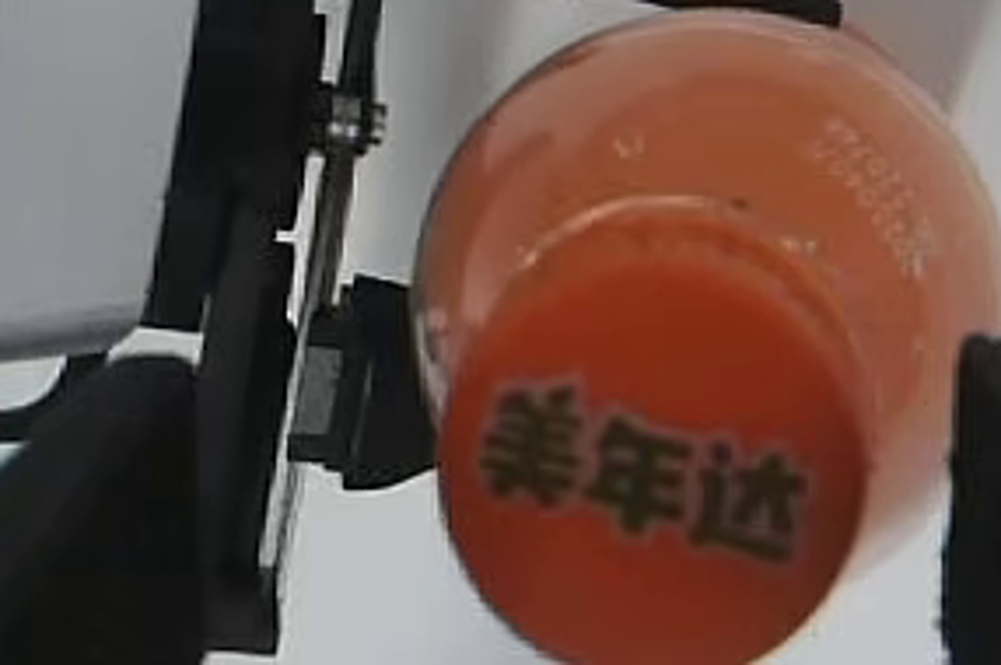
How broad is the orange cap located at (x=649, y=446)? Spell it out.
Twenty-eight millimetres
depth of the bottle located at (x=712, y=260)
Spell it out.
One hundred fourteen millimetres
How far do you reckon the bottle located at (x=712, y=260) is from the orange cap located at (x=649, y=446)? Spell it out.
Thirteen millimetres
